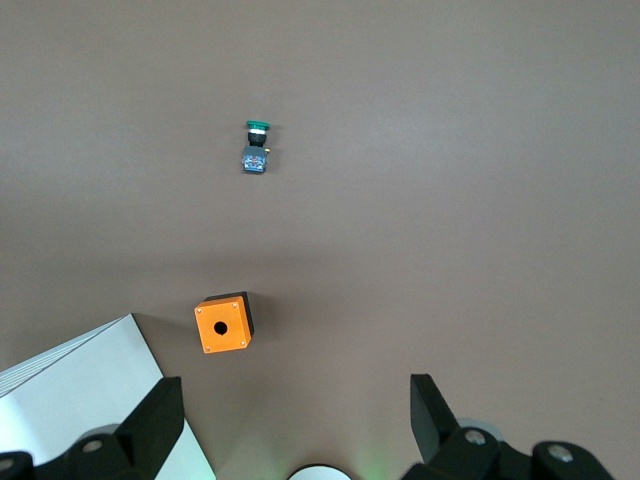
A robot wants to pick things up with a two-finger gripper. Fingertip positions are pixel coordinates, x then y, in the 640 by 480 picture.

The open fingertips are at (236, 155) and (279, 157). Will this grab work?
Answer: Yes

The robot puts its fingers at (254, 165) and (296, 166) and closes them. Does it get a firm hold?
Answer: No

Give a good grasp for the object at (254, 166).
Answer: [[241, 145], [276, 150]]

